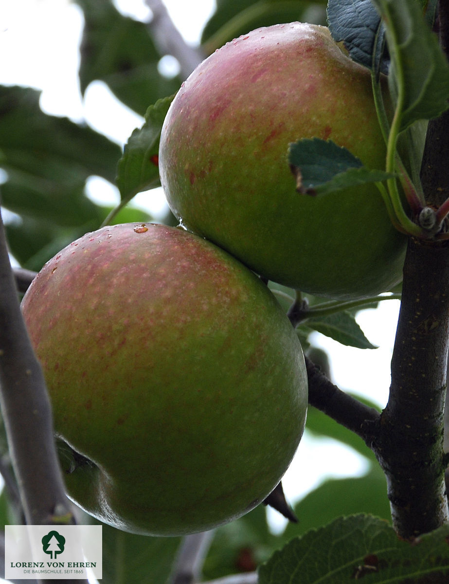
Of the apple at x=166, y=377 and the thick branch at x=339, y=403, the more remote from the camera is the thick branch.
Judging by eye, the point at x=441, y=130 is 0.242 m from the camera.
The estimated depth of the point at x=25, y=419 from the camera is 0.195 m.
